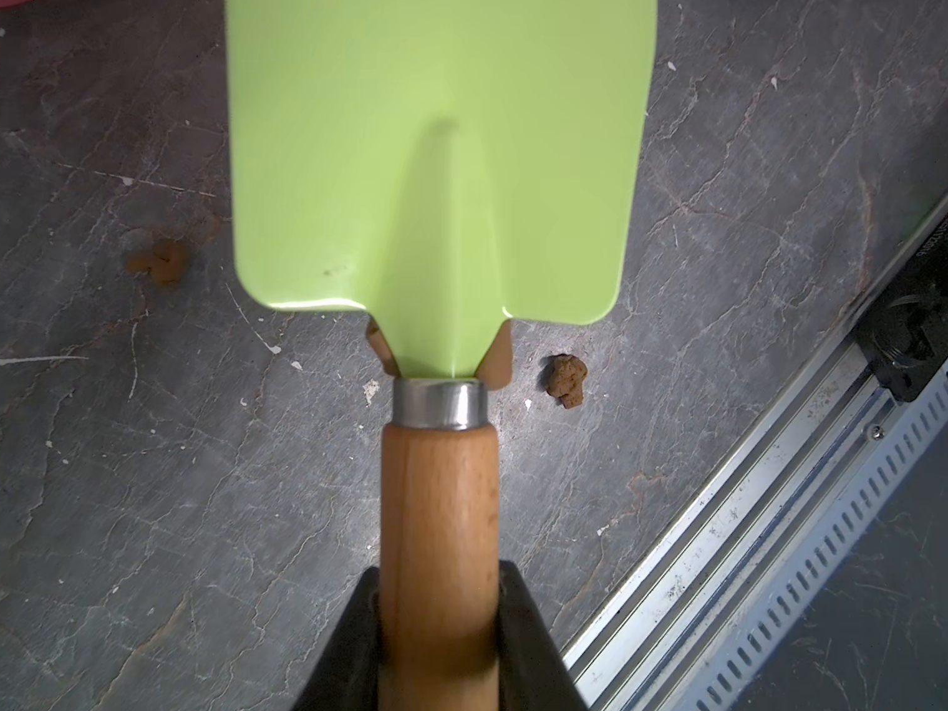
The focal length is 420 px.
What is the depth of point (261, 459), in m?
0.21
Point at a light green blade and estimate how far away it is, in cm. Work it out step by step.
Position in the image: (438, 127)
Endpoints: (232, 188), (632, 188)
Apparent size = 632 - 232 = 400 px
Physical size ~ 6.9 cm
Distance from the camera = focal length * physical size / apparent size = 420 * 6.9 / 400 = 7.2 cm
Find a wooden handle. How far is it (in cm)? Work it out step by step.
Position in the image: (438, 587)
Endpoints: (380, 585), (498, 586)
Apparent size = sqrt((498 - 380)**2 + (586 - 585)**2) = 118 px
Physical size ~ 2.0 cm
Distance from the camera = focal length * physical size / apparent size = 420 * 2.0 / 118 = 7.1 cm
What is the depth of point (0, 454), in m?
0.18
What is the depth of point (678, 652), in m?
0.28
